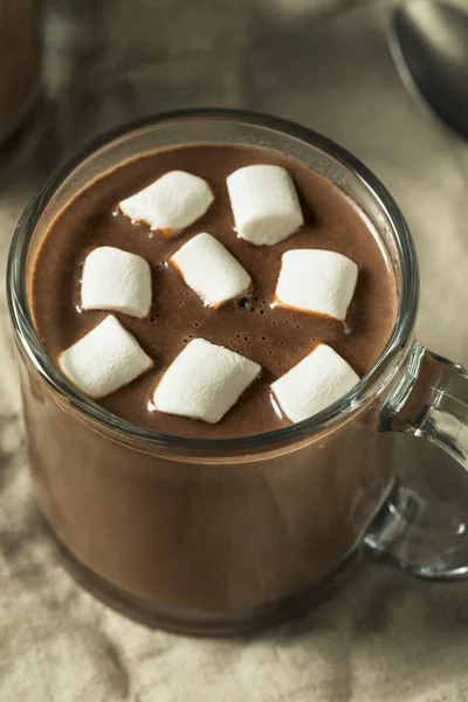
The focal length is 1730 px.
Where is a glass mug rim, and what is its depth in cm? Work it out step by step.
Location: (228, 442)
Endpoints: (7, 291), (418, 291)
Span in pixels = 418 - 7 = 411 px
Real span ≈ 8.3 cm
Depth = focal length * real span / span in pixels = 1730 * 8.3 / 411 = 34.9 cm
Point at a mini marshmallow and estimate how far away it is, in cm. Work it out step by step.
Location: (204, 382)
Endpoints: (153, 403), (256, 363)
Span in pixels = sqrt((256 - 153)^2 + (403 - 363)^2) = 110 px
Real span ≈ 2.2 cm
Depth = focal length * real span / span in pixels = 1730 * 2.2 / 110 = 34.6 cm
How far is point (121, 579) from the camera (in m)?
0.388
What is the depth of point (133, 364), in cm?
34.7
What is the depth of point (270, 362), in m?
0.354
